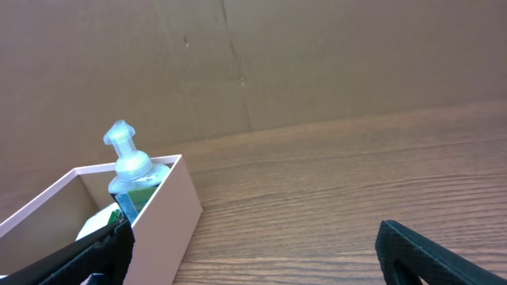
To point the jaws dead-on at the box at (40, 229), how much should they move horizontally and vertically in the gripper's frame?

left by 0.282m; down by 0.177m

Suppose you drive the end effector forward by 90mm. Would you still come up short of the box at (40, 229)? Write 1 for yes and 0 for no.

1

